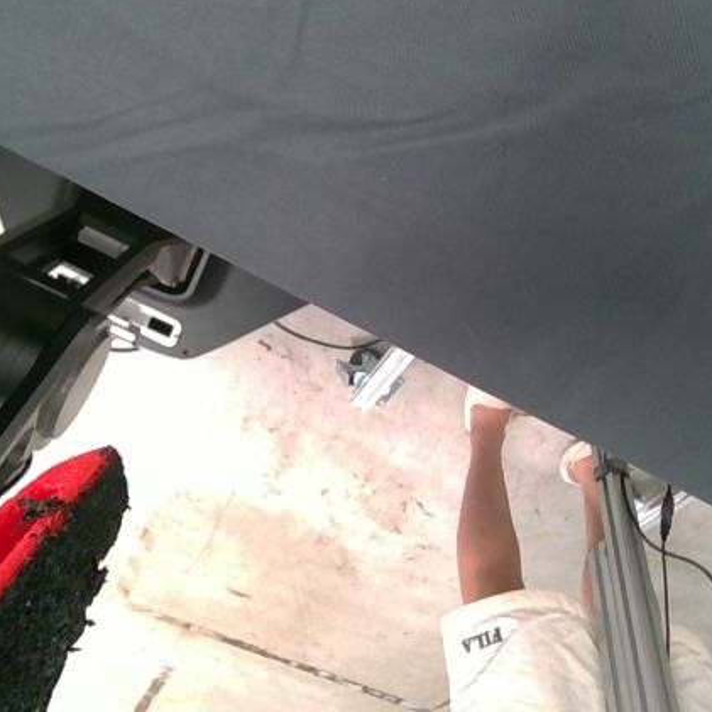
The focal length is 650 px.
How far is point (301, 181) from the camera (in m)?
0.235
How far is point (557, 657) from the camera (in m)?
0.856
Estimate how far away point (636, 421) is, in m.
0.280
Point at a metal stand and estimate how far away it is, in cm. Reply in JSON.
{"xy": [633, 645], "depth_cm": 89.8}
